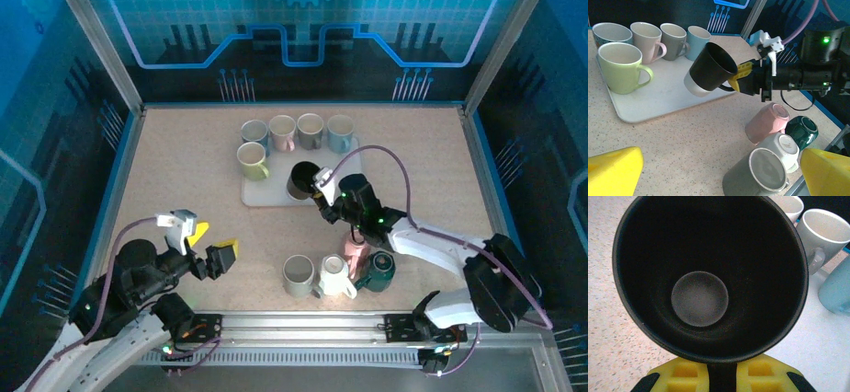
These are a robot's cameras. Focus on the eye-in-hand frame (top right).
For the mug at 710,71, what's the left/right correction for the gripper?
Left 0.021 m.
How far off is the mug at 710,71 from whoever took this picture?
0.312 m.
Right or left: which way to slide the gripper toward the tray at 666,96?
Left.
